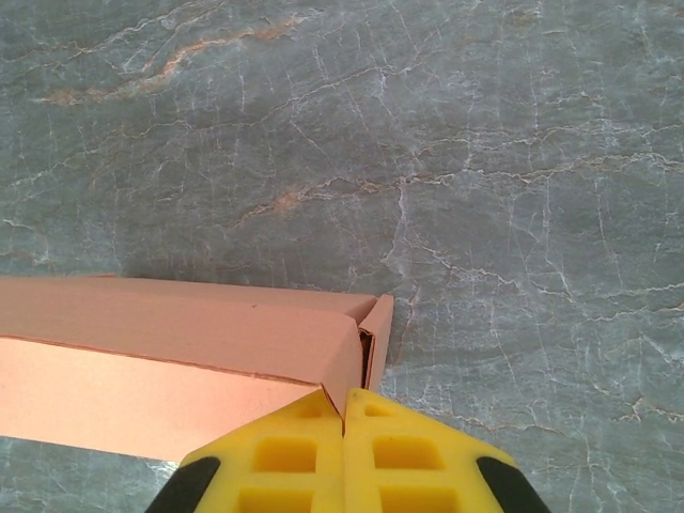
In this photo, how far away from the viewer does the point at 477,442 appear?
0.07 m

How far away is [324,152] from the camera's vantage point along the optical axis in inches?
8.85

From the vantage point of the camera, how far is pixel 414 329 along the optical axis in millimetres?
207

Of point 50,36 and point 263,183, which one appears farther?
point 50,36

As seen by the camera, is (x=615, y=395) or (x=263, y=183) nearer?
(x=615, y=395)

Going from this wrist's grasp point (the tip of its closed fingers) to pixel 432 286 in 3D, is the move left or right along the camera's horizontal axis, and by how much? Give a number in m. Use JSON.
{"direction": "right", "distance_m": 0.042}

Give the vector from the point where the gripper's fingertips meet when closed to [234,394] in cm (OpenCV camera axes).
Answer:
(-2.7, -0.1, 0.6)

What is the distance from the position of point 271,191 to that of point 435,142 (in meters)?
0.09

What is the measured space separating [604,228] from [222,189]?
19.6 centimetres

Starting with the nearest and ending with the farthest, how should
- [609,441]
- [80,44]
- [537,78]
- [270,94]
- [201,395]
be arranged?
[201,395] → [609,441] → [537,78] → [270,94] → [80,44]

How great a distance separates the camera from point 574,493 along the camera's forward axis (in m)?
0.19

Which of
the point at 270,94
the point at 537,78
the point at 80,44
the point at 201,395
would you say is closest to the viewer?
the point at 201,395

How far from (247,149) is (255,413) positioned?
169 mm

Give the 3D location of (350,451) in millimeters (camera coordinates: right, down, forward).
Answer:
(1, 31, 65)

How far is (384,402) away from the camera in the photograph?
0.273ft

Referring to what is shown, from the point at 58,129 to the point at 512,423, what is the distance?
309 millimetres

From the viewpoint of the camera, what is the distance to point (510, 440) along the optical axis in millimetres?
194

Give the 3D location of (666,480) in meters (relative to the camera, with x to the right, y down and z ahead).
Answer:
(0.140, 0.099, 0.181)

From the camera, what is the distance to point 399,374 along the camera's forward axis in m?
0.21

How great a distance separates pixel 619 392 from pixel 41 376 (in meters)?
0.22

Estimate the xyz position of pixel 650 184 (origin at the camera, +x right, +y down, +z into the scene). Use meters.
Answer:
(0.142, -0.032, 0.193)

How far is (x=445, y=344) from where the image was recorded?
204 mm

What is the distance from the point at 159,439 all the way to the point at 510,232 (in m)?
0.17

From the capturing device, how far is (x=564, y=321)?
19.5cm

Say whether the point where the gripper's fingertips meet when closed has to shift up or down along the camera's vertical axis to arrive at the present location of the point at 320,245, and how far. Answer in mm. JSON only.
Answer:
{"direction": "up", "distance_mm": 39}

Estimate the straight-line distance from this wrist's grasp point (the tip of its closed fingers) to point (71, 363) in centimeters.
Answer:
7.8
